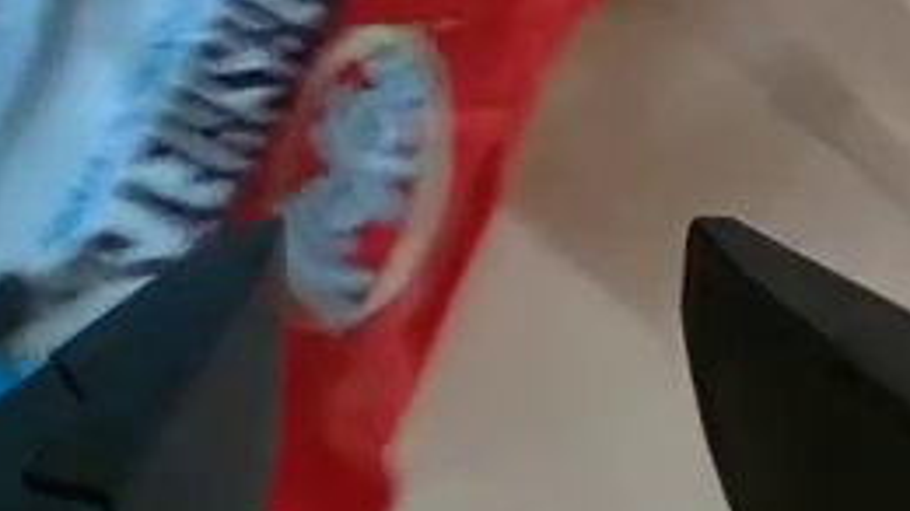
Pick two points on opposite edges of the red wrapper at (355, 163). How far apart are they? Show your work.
Real size ~ 2.7 cm
Endpoints: (281, 131), (486, 221)
Apparent size = sqrt((486 - 281)**2 + (221 - 131)**2) = 224 px
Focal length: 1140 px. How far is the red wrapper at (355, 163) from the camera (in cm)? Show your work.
Distance from the camera = focal length * real size / apparent size = 1140 * 2.7 / 224 = 13.7 cm
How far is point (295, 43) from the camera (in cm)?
14.3
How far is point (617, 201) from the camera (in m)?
0.157
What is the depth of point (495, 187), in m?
0.140
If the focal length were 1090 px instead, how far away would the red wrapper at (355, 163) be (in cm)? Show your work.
Distance from the camera = focal length * real size / apparent size = 1090 * 2.7 / 224 = 13.1 cm
